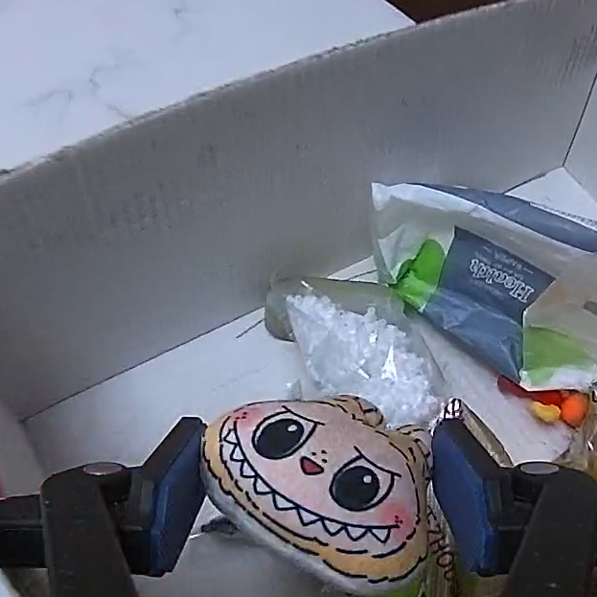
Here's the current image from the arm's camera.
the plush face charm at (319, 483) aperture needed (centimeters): 4.2
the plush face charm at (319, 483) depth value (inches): 5.1
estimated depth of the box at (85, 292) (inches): 8.8
